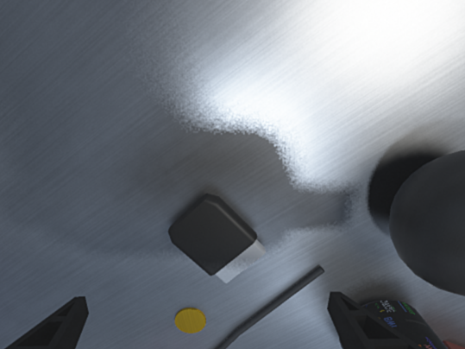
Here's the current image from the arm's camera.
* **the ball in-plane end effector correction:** Right by 10 cm; up by 4 cm
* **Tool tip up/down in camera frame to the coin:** Down
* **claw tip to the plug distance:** 5 cm
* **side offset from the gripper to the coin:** Left by 1 cm
